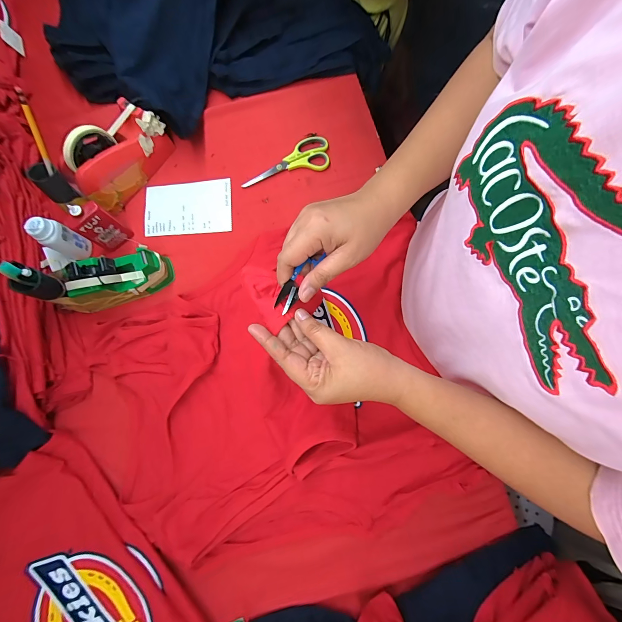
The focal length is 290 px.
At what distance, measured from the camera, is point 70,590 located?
42.2cm

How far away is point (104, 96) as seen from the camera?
0.606 metres

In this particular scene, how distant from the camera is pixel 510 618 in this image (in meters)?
0.369

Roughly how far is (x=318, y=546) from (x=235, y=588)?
0.139 meters

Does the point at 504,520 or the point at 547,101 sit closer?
the point at 547,101

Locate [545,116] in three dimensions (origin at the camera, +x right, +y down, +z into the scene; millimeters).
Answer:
(154, -127, 192)

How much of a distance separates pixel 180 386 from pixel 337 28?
795 millimetres

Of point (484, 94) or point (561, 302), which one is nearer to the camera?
point (561, 302)

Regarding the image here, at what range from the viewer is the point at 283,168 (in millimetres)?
582

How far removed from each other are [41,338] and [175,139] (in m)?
0.428

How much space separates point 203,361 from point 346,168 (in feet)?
1.494

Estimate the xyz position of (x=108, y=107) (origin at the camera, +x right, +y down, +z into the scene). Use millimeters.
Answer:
(-422, -423, 610)

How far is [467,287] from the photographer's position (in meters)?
0.276

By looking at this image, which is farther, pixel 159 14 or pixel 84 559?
pixel 159 14

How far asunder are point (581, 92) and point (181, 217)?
1.879 ft

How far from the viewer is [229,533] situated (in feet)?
1.485

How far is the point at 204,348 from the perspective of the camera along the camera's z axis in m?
0.491

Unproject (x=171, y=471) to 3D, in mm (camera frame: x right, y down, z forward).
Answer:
(-222, 256, 467)

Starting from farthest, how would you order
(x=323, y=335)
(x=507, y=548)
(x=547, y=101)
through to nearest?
(x=507, y=548) > (x=323, y=335) > (x=547, y=101)

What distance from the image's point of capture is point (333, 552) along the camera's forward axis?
456 millimetres

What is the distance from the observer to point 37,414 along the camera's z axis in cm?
45.2

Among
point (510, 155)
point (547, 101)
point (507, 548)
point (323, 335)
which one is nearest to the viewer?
point (547, 101)

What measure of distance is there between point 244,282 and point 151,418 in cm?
32.4
